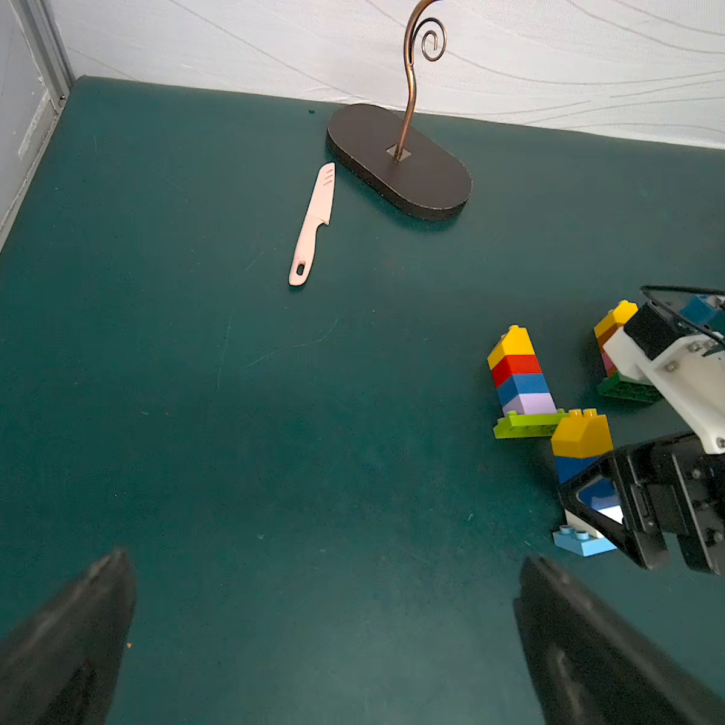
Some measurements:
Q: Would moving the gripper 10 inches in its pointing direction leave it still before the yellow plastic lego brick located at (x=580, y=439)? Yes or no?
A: no
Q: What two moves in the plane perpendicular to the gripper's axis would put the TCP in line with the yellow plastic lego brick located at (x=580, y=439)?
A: right by 20.2 centimeters, then down by 11.5 centimeters
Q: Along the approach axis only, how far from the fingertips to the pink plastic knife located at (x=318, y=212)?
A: 44.1 centimeters
